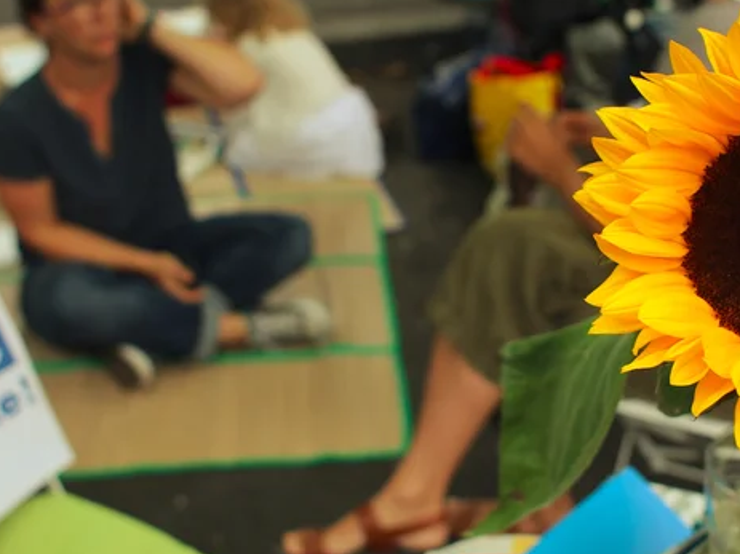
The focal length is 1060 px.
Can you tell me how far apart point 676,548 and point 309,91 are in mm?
2168

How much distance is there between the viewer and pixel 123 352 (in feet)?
6.99

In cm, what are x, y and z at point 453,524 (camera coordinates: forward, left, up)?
(168, -13, -40)

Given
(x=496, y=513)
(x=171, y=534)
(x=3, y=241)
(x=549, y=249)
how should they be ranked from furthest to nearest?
(x=3, y=241) > (x=171, y=534) > (x=549, y=249) > (x=496, y=513)

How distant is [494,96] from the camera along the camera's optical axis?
8.73 ft

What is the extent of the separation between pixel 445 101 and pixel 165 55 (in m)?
1.08

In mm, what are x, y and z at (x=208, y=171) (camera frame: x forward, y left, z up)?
(2940, 435, 286)

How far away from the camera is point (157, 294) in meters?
2.13

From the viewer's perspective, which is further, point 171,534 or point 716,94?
point 171,534

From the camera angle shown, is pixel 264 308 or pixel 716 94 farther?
pixel 264 308

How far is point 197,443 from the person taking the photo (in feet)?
6.56

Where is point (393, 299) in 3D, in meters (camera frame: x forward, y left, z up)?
(2.41, -0.06, -0.05)

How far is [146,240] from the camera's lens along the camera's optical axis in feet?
7.31

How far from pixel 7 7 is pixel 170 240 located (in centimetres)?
240

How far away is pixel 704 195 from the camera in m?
0.48

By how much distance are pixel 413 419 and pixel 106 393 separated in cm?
61

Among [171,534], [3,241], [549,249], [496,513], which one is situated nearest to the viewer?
[496,513]

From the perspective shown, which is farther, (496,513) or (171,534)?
(171,534)

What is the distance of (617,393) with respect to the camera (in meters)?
0.59

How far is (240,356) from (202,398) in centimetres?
15

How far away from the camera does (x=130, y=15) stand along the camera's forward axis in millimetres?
1976

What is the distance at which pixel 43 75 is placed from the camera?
1.94m

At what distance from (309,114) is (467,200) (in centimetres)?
47
